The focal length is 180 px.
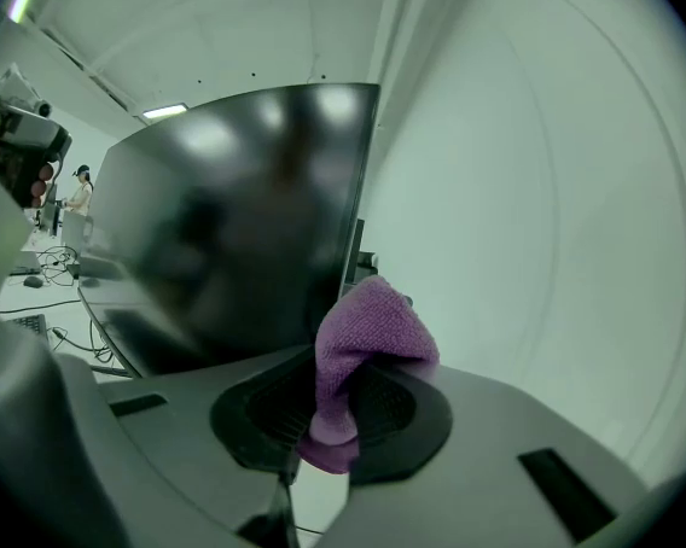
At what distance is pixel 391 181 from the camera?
6.550 ft

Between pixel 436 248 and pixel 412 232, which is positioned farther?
pixel 412 232

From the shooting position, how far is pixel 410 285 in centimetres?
115.6

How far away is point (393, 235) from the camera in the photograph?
1.64 m

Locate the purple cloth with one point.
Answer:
(358,345)

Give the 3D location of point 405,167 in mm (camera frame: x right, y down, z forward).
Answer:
(621, -1037, 1569)

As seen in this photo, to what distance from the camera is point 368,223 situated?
2849 mm

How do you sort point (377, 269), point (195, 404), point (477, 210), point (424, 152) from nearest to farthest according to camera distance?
point (195, 404) < point (477, 210) < point (424, 152) < point (377, 269)

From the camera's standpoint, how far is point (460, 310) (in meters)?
0.65

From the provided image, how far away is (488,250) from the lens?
1.767ft

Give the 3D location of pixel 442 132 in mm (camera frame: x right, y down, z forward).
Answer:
(633, -865, 863)

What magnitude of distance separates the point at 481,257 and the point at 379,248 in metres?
1.44

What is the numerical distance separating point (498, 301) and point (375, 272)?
1511mm

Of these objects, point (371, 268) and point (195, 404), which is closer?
point (195, 404)

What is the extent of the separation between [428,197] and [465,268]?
61.6cm

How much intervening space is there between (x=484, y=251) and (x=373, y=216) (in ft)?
7.27

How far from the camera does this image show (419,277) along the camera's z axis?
104.4 centimetres

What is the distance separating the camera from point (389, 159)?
2.25 meters
